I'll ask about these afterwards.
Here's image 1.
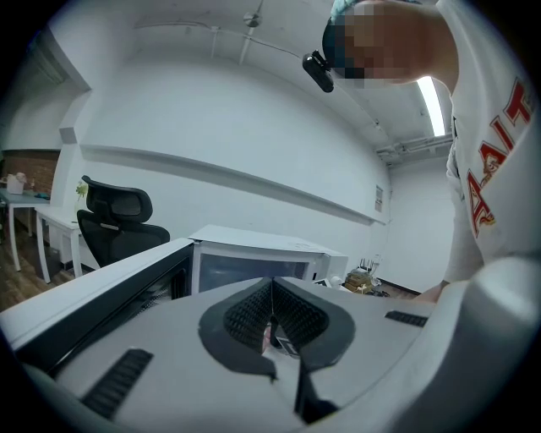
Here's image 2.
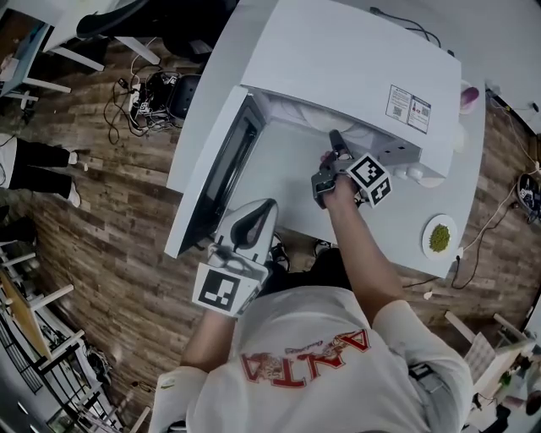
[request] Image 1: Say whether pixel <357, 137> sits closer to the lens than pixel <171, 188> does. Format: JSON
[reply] {"result": false}
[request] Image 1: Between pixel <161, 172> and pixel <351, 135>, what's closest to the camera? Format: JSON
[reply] {"result": "pixel <161, 172>"}
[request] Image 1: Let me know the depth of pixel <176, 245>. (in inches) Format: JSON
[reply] {"result_in": 7.0}
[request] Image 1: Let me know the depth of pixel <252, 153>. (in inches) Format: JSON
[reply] {"result_in": 47.5}
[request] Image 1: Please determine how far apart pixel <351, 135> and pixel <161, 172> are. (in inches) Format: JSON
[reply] {"result_in": 110.9}
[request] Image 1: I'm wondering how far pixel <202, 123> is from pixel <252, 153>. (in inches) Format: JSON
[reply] {"result_in": 23.3}
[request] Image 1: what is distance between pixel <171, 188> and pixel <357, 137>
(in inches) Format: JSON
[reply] {"result_in": 117.0}
